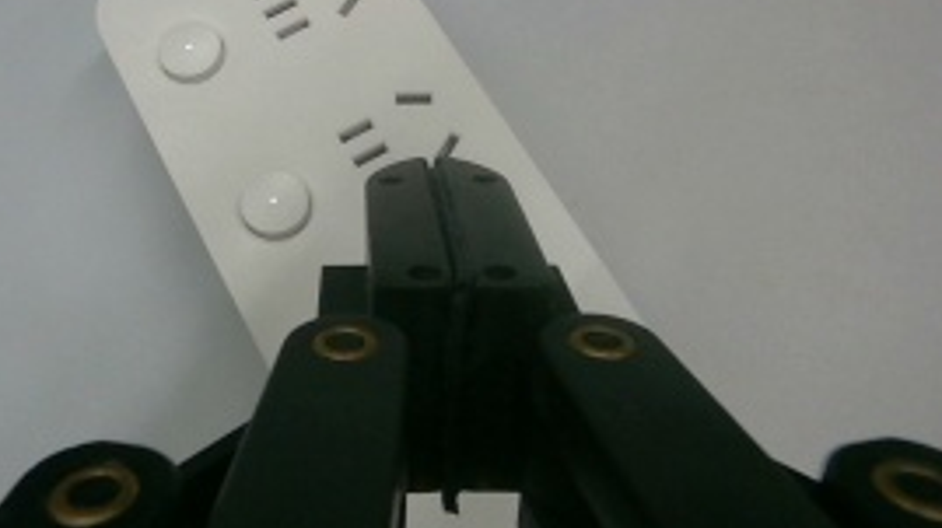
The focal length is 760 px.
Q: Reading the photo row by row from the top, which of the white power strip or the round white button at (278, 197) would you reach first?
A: The white power strip.
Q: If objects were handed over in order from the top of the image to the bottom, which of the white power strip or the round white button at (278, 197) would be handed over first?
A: The white power strip.
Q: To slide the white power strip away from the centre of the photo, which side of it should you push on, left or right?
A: Right.
